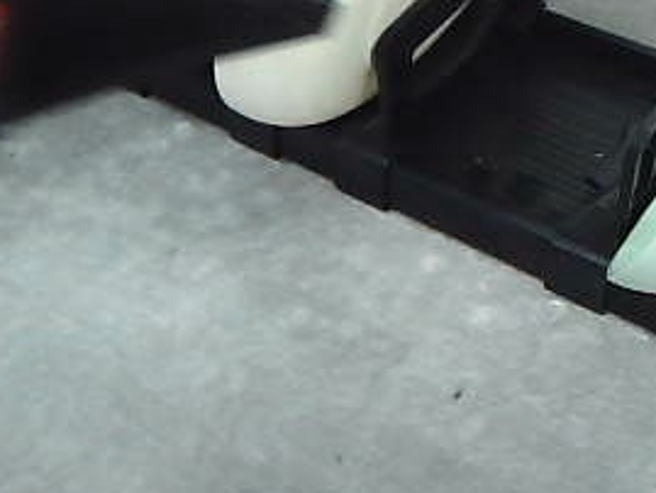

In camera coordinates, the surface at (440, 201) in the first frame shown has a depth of 0.390 m.
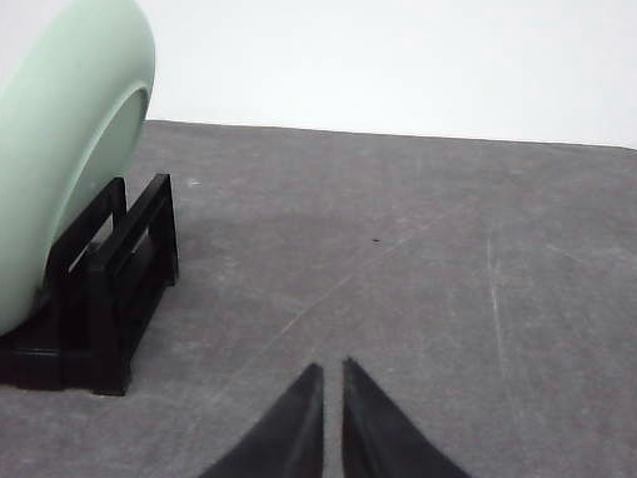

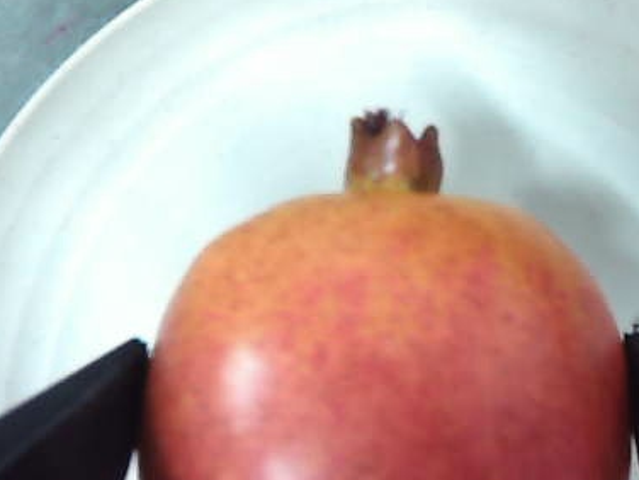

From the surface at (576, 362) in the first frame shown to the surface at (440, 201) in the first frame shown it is 0.077 m.
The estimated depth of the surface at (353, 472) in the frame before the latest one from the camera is 0.101 m.
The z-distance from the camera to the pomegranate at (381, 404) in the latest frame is 0.092 m.
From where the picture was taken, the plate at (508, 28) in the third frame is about 0.160 m away.
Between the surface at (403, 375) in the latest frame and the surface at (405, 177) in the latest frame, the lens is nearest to the surface at (403, 375) in the latest frame.
